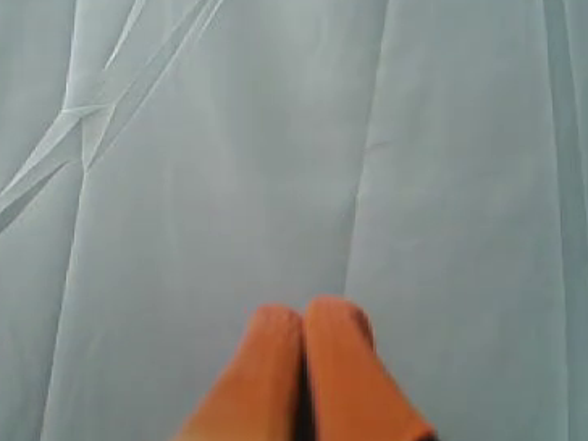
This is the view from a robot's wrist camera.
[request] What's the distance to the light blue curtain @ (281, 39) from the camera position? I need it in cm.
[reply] 67.4 centimetres.
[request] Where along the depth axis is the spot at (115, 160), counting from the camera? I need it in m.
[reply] It's 0.695 metres away.
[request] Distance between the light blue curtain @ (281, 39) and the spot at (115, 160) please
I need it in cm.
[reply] Approximately 17.9 centimetres.
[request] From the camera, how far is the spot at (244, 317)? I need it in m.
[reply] 0.694 metres, roughly.
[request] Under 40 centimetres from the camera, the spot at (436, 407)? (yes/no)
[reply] no
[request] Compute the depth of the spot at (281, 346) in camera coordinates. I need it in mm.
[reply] About 103 millimetres from the camera.
